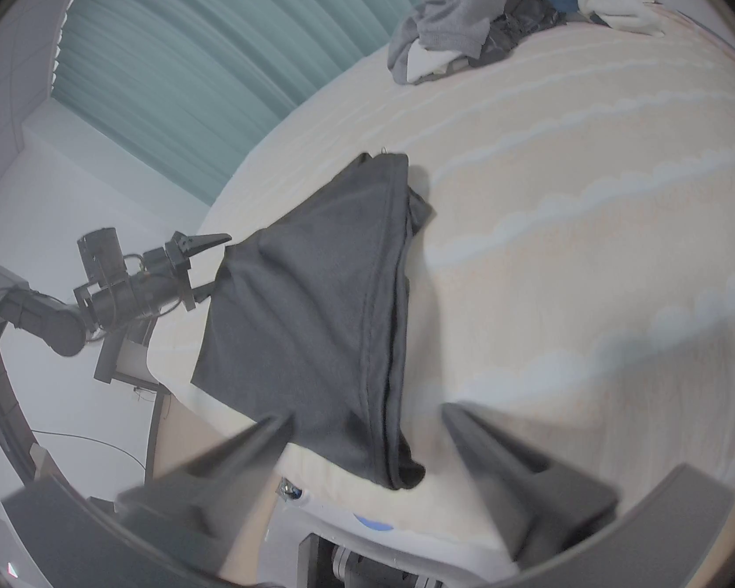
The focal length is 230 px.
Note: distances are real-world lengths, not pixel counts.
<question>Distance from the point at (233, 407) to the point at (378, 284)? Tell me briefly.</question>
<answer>I'd say 18.2 centimetres.</answer>
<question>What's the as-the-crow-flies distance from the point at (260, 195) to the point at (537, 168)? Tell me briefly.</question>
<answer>Just about 50.5 centimetres.</answer>
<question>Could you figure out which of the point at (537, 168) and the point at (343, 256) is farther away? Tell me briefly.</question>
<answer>It would be the point at (343, 256).</answer>
